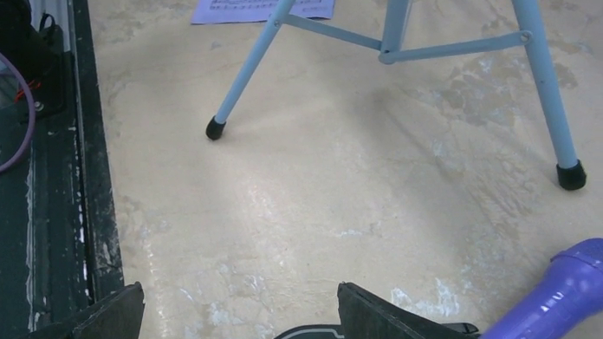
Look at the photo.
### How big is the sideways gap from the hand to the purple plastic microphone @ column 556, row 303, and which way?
right 23.4 cm

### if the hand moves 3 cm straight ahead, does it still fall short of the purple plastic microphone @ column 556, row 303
yes

